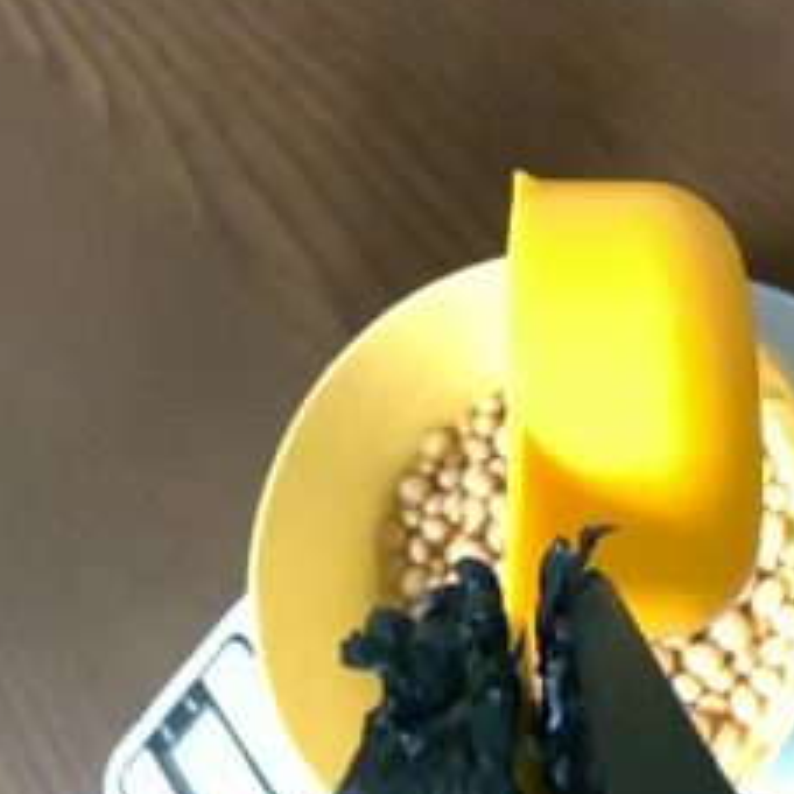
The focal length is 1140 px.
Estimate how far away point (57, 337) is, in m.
0.40
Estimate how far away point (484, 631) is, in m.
0.09
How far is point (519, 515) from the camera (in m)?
0.13
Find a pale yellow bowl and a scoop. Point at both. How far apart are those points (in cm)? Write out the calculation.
Pale yellow bowl: pixel (417, 365), depth ≈ 25.6 cm
Scoop: pixel (634, 449), depth ≈ 12.8 cm
Difference in the image plane ≈ 3.2 cm
Depth difference = 25.6 - 12.8 = 12.8 cm
Total distance = sqrt(difference in the image plane^2 + depth difference^2) = sqrt(3.2^2 + 12.8^2) = 13.2 cm
